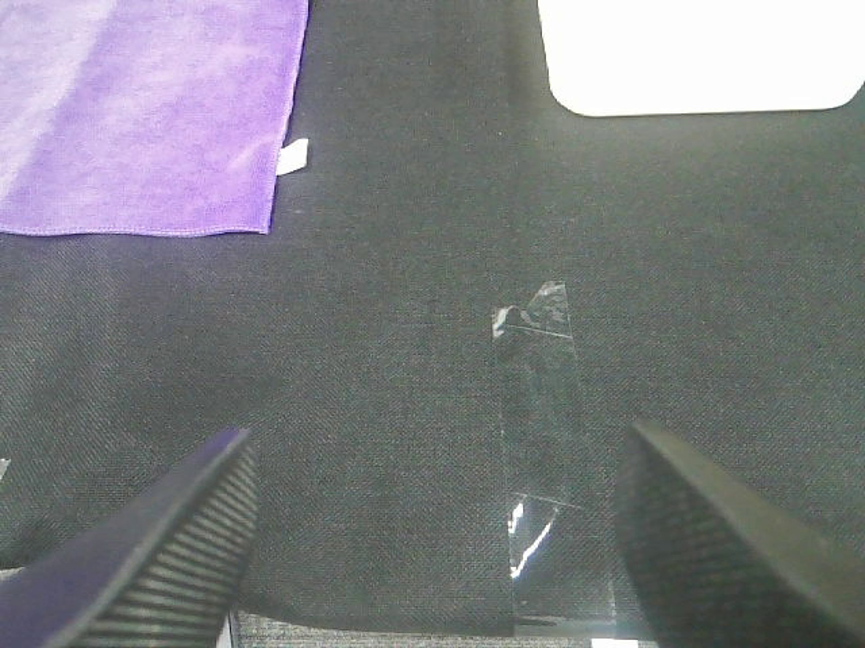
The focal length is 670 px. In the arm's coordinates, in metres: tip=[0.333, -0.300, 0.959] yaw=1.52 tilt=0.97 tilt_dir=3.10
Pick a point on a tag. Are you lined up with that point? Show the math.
Tag: at (293, 158)
Going straight down, the gripper lands at: (426, 647)
Gap right in the picture ≈ -0.086 m
Gap up in the picture ≈ 0.289 m
Picture right, in the arm's axes = (cos(yaw), sin(yaw)) = (cos(1.52), sin(1.52)) = (0.051, 0.999)
Picture up, in the arm's axes = (-sin(yaw), cos(yaw)) = (-0.999, 0.051)
Move = gap right * picture right + gap up * picture up = -0.086 * (0.051, 0.999) + 0.289 * (-0.999, 0.051) = (-0.293, -0.071) m
Goal = tip + move = (0.333, -0.300) + (-0.293, -0.071) = (0.040, -0.371) m
Length of the move = sqrt((-0.293)^2 + (-0.071)^2) = 0.301 m
Lined up (within 0.02 m)? 0.301 >= 0.02, so no
